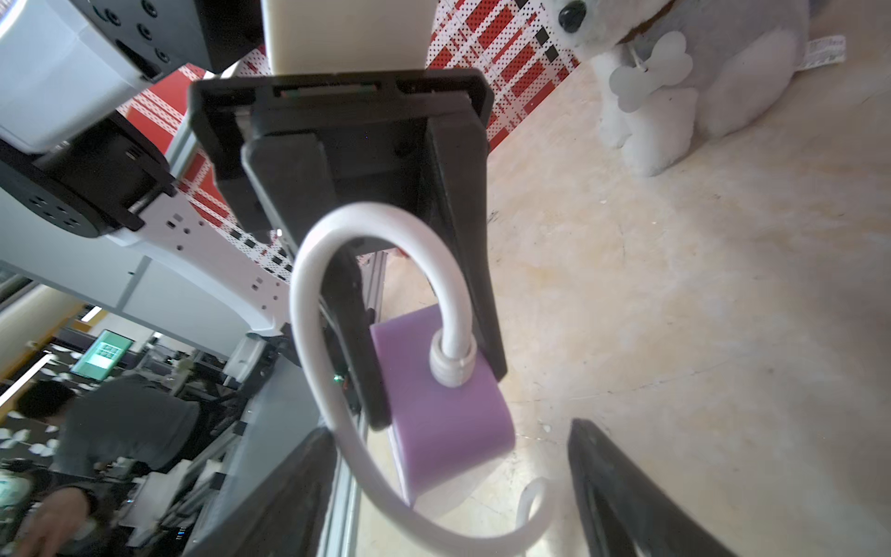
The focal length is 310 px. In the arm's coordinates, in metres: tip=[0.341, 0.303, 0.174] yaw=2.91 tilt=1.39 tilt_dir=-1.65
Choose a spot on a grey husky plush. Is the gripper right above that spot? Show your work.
Grey husky plush: at (747, 37)
Going straight down, the gripper lands at: (450, 451)
Gap right in the picture ≈ 0.218 m
Gap up in the picture ≈ 0.243 m
Picture right, in the arm's axes = (cos(yaw), sin(yaw)) = (cos(2.91), sin(2.91)) = (-0.973, 0.230)
Picture up, in the arm's axes = (-sin(yaw), cos(yaw)) = (-0.230, -0.973)
Move = gap right × picture right + gap up × picture up = 0.218 × (-0.973, 0.230) + 0.243 × (-0.230, -0.973) = (-0.268, -0.186) m
Goal = tip + move = (0.341, 0.303) + (-0.268, -0.186) = (0.073, 0.117) m
Distance to move = √((-0.268)² + (-0.186)²) = 0.326 m
Lined up (within 0.02 m)? 0.326 ≥ 0.02, so no
